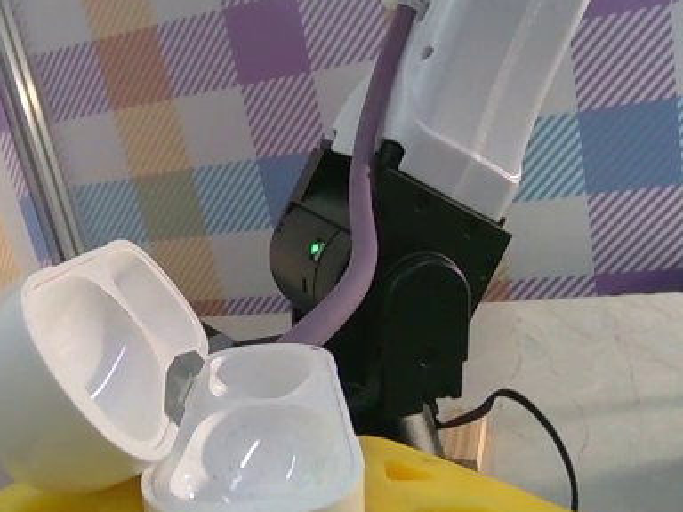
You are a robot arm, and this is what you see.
| the spot at pixel column 578, row 146 depth value | 731 mm. |
| straight-line distance the spot at pixel column 365, row 388 to the spot at pixel column 6, row 480 | 459 mm. |
| distance the spot at pixel column 578, row 146 to the spot at pixel column 385, row 424 | 549 mm. |
| the spot at pixel column 365, row 388 observed depth | 240 mm. |
| measured depth of the spot at pixel column 120, row 349 | 72 mm. |
| relative depth the spot at pixel column 6, row 480 wrt the spot at pixel column 385, row 424 | 307 mm. |
| measured depth of the spot at pixel column 52, row 464 | 61 mm. |
| the spot at pixel column 637, row 192 distance to camera | 735 mm. |
